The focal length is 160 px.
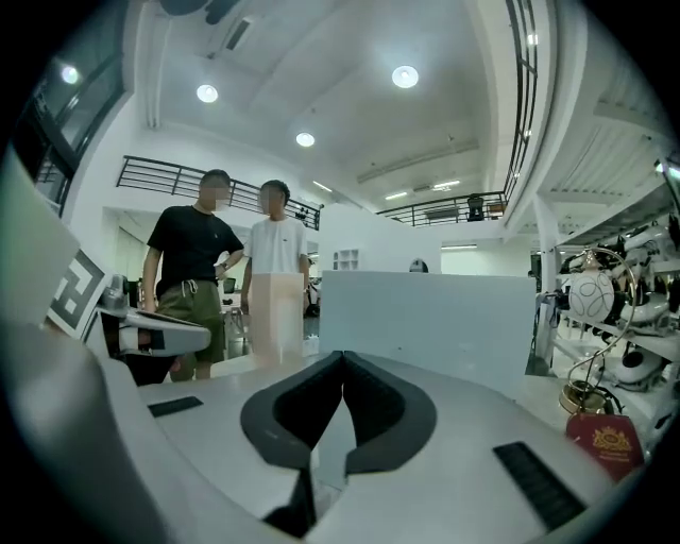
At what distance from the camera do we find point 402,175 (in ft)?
21.364

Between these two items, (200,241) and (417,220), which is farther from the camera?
(417,220)

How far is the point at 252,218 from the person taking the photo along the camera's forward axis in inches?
157.75

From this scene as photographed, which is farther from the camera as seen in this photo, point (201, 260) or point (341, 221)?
point (341, 221)

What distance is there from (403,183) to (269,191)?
7.956m

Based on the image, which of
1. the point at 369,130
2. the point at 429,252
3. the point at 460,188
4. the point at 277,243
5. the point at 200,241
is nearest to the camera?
the point at 200,241

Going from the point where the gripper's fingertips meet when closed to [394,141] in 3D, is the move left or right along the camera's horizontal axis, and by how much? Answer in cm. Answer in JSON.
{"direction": "right", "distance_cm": 181.6}

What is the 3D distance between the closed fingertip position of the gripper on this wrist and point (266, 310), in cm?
20.2

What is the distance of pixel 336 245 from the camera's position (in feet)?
16.221

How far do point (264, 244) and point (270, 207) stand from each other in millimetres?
269

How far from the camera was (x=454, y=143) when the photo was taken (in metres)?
4.122

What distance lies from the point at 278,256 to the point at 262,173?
4973 millimetres

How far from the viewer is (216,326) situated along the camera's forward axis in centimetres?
78.7

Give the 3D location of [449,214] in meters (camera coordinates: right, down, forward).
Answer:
(3.429, -1.929, 4.453)

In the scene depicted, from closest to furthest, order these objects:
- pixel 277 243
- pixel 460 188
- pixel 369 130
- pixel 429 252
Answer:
pixel 277 243
pixel 429 252
pixel 369 130
pixel 460 188

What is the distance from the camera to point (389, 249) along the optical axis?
12.866 ft

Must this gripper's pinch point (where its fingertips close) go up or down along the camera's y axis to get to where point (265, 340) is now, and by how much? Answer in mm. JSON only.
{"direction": "down", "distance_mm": 72}

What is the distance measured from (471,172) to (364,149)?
4.818 m

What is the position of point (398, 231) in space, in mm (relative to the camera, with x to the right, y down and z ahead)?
(1379, -1065, 3811)

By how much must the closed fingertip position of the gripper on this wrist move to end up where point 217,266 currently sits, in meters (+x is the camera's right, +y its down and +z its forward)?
(-0.835, -0.104, 0.801)

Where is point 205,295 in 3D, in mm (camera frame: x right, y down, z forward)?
(-821, 132, 776)

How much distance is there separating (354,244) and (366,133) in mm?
3897

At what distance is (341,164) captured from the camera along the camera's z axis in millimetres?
5945

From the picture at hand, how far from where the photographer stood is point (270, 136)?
4.008 metres

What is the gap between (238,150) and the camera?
3.659 m

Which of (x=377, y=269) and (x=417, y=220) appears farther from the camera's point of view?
(x=417, y=220)

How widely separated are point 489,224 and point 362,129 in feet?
15.970
